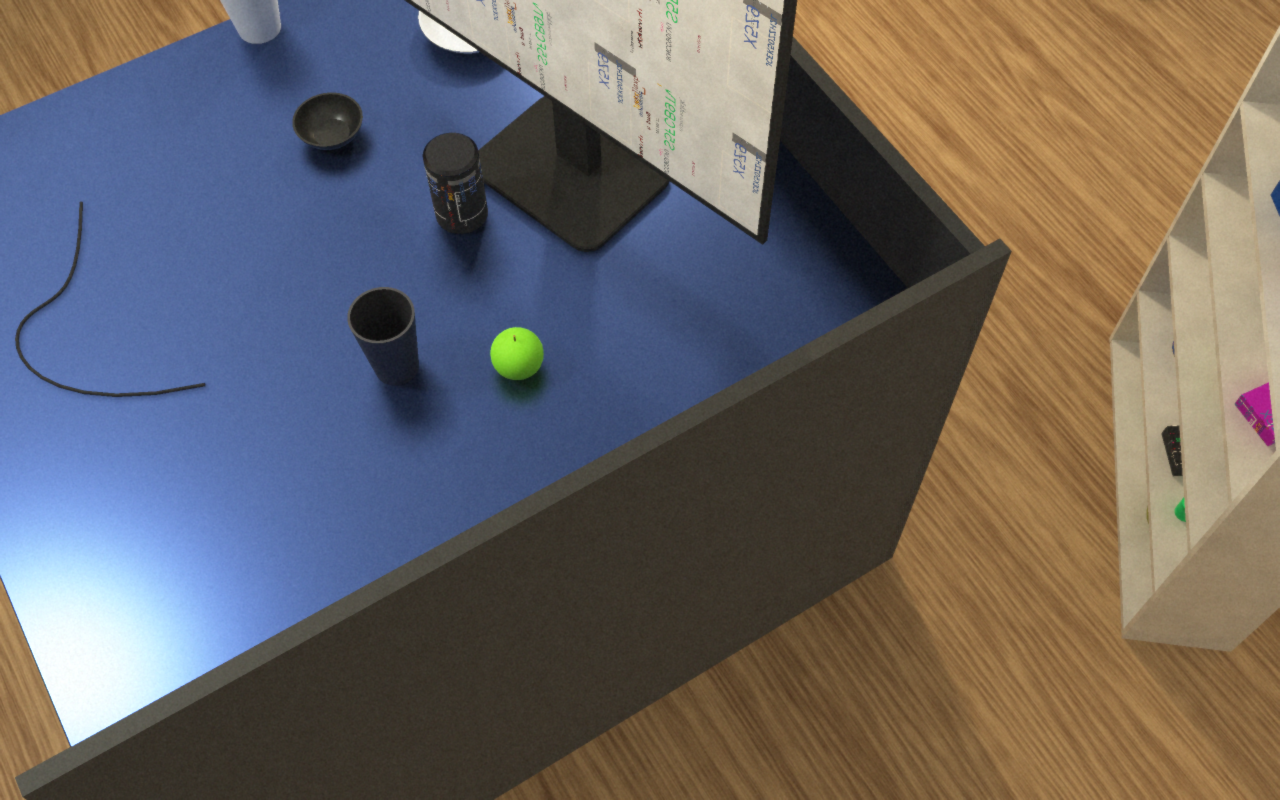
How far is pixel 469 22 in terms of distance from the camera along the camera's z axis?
5.466 feet

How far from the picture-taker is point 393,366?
156.4cm

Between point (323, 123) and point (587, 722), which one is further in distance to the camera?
point (587, 722)

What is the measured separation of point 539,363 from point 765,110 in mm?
406

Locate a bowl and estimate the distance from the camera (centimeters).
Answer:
(327, 120), 180.5 centimeters

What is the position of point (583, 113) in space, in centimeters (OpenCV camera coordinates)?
(-6.7, -33.9, 162.7)

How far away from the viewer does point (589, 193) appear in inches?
68.32

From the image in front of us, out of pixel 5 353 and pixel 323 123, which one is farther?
pixel 323 123

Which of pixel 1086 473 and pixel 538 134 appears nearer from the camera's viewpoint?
pixel 538 134

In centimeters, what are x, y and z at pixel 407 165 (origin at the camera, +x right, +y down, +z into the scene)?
(-30.0, -30.2, 177.2)

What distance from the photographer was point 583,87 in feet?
5.203

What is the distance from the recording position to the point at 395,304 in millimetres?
1562

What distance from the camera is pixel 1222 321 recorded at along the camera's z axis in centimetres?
186.0

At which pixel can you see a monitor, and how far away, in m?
(637, 94), 1.516 m

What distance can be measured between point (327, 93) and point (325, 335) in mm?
357

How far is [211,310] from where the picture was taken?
166.3 cm

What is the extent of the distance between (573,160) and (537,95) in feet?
0.460

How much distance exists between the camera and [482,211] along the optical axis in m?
1.701

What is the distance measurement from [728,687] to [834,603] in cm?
21.7
